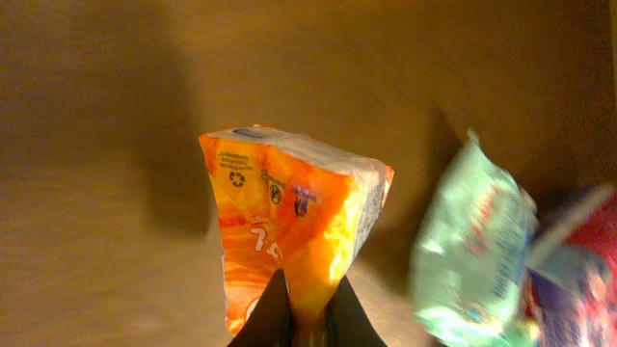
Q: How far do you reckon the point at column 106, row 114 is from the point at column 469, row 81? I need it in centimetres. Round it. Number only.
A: 22
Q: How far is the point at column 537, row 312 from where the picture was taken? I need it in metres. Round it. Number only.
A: 0.21
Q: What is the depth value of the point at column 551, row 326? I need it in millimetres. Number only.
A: 204
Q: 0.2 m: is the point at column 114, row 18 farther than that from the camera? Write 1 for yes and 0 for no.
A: 0
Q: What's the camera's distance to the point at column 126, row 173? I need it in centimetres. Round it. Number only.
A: 13
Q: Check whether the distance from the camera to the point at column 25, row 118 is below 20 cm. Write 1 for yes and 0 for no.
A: 1
